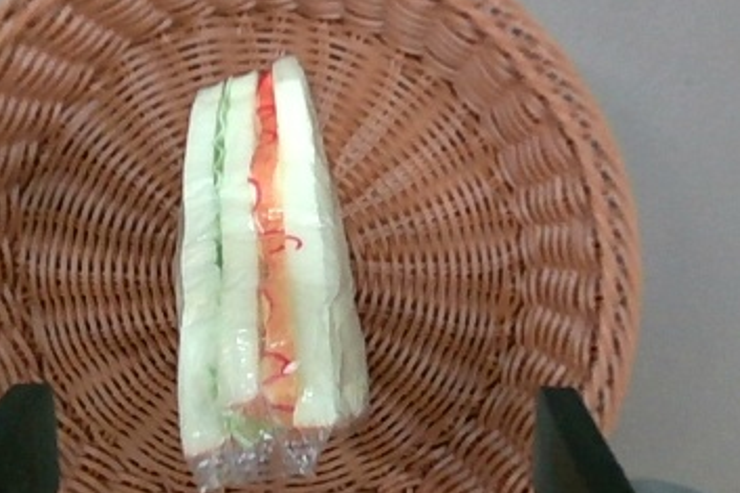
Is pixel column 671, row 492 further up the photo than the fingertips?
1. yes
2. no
2.

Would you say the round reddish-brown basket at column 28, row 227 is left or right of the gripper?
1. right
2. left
2.

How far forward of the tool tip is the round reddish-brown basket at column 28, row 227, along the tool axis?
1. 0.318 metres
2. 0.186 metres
2.

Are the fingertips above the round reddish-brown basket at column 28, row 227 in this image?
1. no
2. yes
1.

